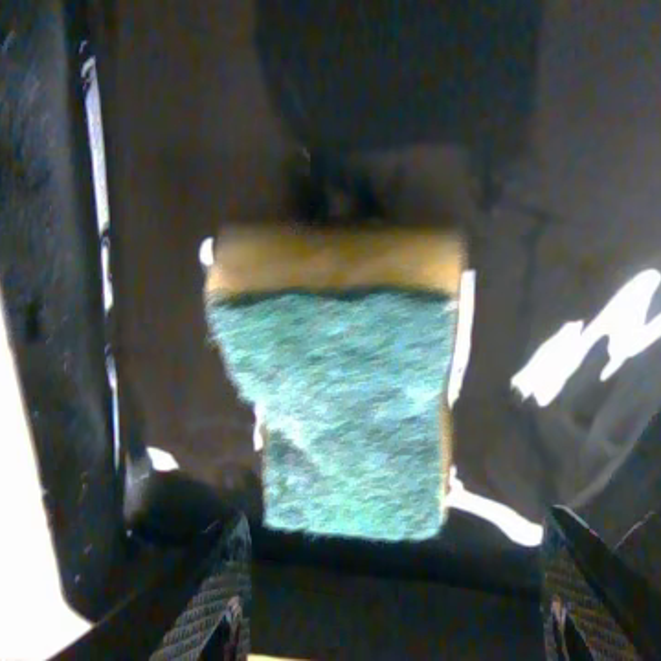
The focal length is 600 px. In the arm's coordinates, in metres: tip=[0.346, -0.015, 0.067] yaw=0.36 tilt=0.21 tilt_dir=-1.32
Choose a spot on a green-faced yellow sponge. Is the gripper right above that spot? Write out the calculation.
Green-faced yellow sponge: pixel (353, 414)
Going straight down, the gripper lands at: (404, 343)
Gap right in the image ≈ -0.011 m
Gap up in the image ≈ -0.021 m
Image right, in the arm's axes = (cos(yaw), sin(yaw)) = (cos(0.36), sin(0.36)) = (0.936, 0.352)
Image up, in the arm's axes = (-sin(yaw), cos(yaw)) = (-0.352, 0.936)
Move = gap right · image right + gap up · image up = -0.011 · (0.936, 0.352) + (-0.021) · (-0.352, 0.936) = (-0.003, -0.024) m
Target = tip + move = (0.346, -0.015) + (-0.003, -0.024) = (0.343, -0.039) m
Length of the move = √((-0.003)² + (-0.024)²) = 0.024 m
Lined up (within 0.02 m)? 0.024 ≥ 0.02, so no
